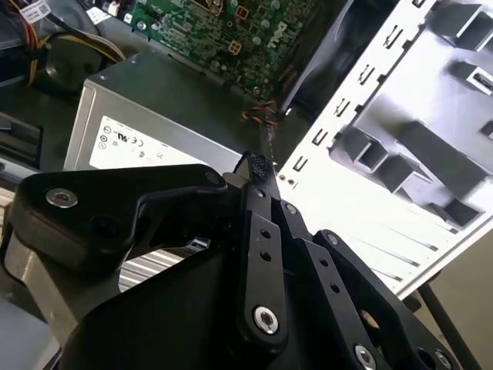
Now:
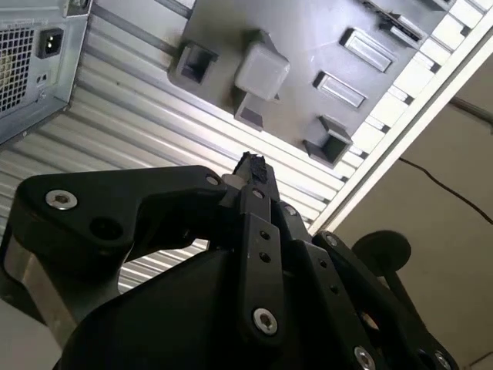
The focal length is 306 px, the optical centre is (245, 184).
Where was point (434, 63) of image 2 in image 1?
out of view
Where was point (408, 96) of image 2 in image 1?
out of view
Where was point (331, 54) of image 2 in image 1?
[473, 140]
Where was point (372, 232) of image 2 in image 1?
hidden
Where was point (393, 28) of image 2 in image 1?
out of view
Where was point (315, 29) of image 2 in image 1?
[464, 122]
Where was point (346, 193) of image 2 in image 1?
[455, 243]
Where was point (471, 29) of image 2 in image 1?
out of view
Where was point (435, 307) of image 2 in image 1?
[462, 318]
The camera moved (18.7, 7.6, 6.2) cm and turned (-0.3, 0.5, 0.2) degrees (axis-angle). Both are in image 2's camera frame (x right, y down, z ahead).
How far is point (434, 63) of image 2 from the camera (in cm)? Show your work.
Same point in image 1: out of view, so can't triangulate
Depth by eye ≈ 32.2 cm
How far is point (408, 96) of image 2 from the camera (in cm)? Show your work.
Same point in image 1: out of view, so can't triangulate
Depth by eye ≈ 34.1 cm
